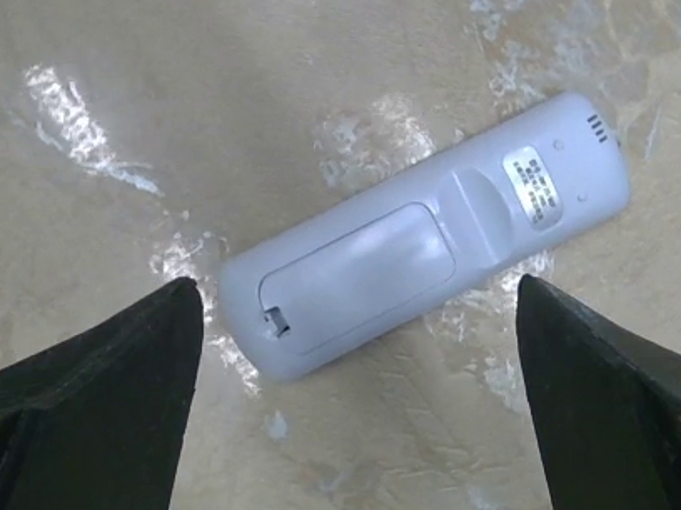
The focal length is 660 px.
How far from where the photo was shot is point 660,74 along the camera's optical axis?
225 millimetres

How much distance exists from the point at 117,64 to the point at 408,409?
0.156 meters

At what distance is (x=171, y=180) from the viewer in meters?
0.224

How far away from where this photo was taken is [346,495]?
24.0 centimetres

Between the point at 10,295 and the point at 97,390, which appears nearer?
the point at 97,390

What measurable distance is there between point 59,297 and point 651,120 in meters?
0.216

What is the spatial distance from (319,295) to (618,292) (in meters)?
0.110

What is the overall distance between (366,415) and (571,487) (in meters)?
0.130

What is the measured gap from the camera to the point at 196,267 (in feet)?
0.749

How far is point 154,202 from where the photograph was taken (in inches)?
8.86

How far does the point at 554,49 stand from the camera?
223mm

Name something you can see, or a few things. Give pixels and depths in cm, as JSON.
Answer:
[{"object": "remote control", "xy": [426, 252], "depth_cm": 20.9}]

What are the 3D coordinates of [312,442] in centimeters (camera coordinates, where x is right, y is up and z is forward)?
(-1.0, -6.6, 23.7)

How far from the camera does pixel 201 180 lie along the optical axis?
0.225 m

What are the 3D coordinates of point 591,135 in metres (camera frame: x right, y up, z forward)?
(0.081, 0.038, 0.206)

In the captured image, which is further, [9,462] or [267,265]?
[267,265]

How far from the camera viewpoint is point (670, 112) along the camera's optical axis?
22.7 centimetres
